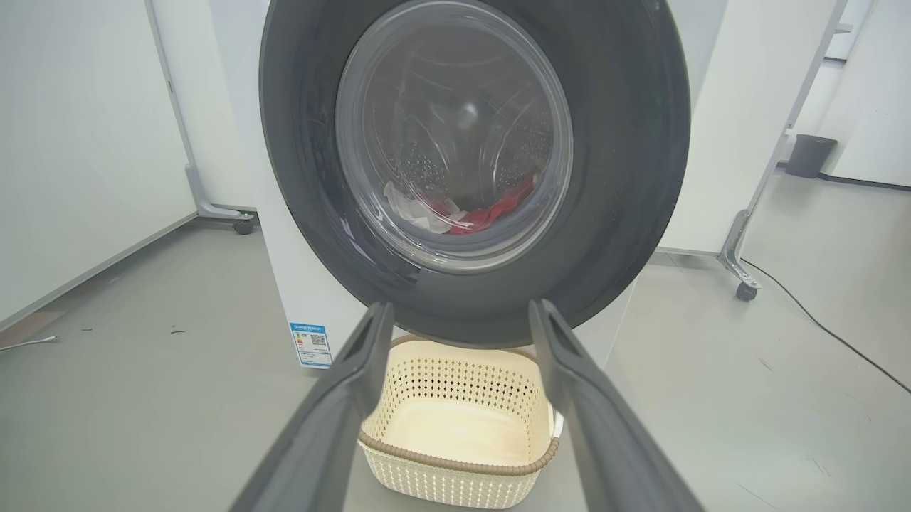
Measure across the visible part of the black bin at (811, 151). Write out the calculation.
True span ≈ 30.3 cm
Edges: (803, 177), (817, 136)
Apparent span = √((817 − 803)² + (177 − 136)²) = 43 px
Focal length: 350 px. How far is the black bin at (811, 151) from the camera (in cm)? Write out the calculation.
Distance = focal length × true span / apparent span = 350 × 30.3 / 43 = 246.6 cm
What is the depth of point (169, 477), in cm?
51.4
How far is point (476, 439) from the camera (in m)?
0.604
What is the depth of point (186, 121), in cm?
106.9
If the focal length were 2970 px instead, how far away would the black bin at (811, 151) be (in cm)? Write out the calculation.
Distance = focal length × true span / apparent span = 2970 × 30.3 / 43 = 2092.8 cm
